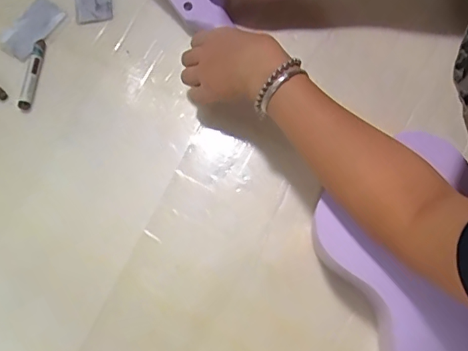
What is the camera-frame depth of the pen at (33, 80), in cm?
53.7
